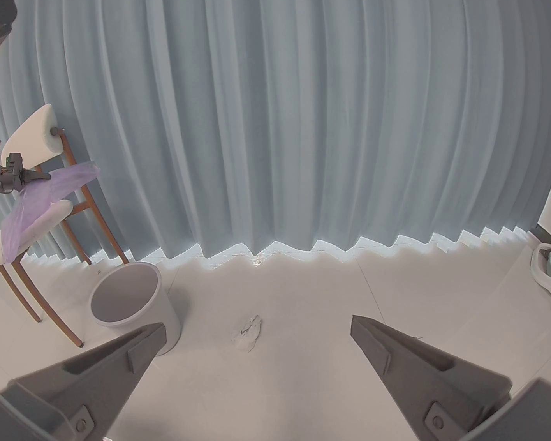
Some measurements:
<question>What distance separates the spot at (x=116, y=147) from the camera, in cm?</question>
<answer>The spot at (x=116, y=147) sits about 61.8 cm away.</answer>
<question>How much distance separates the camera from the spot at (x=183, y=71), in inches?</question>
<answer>Roughly 20.2 in.</answer>
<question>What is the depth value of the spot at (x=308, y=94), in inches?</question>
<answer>21.9 in, roughly.</answer>
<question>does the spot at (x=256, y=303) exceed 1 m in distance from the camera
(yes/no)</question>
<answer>no</answer>
